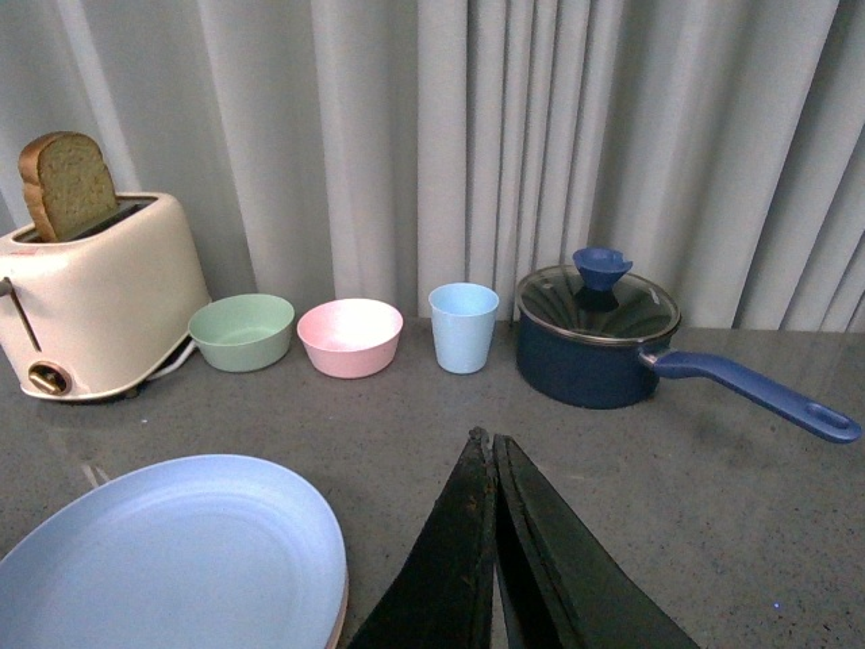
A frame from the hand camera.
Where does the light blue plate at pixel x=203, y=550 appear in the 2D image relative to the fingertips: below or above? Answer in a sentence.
In the 2D image, the light blue plate at pixel x=203, y=550 is below the fingertips.
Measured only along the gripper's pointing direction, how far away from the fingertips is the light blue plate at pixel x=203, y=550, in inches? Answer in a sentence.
The approach depth from the fingertips to the light blue plate at pixel x=203, y=550 is about 6.8 inches.
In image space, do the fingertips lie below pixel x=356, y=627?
No.
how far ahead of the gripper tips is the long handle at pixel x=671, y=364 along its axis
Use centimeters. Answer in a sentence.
The gripper's remaining advance to be level with the long handle at pixel x=671, y=364 is 33.1 centimeters.
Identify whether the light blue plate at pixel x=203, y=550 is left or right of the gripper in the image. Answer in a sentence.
To line up with the light blue plate at pixel x=203, y=550, the gripper must shift left.
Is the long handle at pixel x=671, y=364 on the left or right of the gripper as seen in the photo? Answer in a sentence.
From the hand's current position, the long handle at pixel x=671, y=364 is to the right.
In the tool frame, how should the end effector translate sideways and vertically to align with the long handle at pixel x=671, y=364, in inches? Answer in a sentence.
It's 8.1 inches to the right and 7.9 inches down in the gripper's frame.
